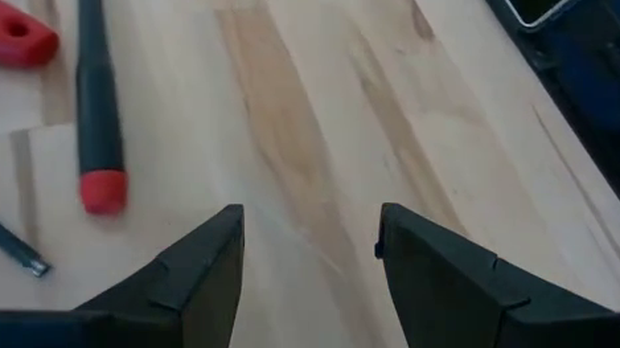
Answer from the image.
How wide does the red end cap located at x=101, y=183 measure? Maybe 1.3 centimetres.
Give the depth of the red end cap located at x=101, y=183 relative to the camera. Looks like 12.7 centimetres.
